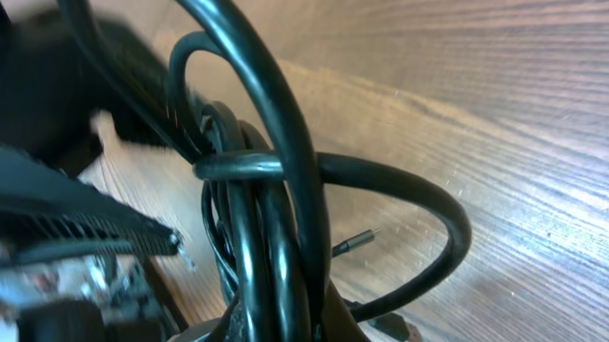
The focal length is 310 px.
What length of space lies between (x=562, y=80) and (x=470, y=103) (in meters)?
0.06

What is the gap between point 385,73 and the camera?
1.074 ft

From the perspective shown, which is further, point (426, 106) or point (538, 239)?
point (426, 106)

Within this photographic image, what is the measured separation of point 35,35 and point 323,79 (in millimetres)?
295

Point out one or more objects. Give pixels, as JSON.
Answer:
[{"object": "cables", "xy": [255, 219]}]

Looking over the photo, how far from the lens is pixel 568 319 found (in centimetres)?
19.9

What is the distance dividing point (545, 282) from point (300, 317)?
22.3cm

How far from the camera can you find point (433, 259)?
25.3 centimetres

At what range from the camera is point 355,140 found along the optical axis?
32.7cm

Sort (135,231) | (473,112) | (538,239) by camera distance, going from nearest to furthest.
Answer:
1. (135,231)
2. (538,239)
3. (473,112)

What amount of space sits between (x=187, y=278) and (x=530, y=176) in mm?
409

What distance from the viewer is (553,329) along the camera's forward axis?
0.660 ft

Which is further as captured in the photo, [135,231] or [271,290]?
[135,231]

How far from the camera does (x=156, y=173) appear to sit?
1.823ft

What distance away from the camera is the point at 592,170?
0.21 m

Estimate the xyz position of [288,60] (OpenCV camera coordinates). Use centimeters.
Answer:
(-2.3, -15.2, 42.4)

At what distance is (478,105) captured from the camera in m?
0.27

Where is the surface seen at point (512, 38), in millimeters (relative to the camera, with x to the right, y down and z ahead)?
(176, -112, 263)
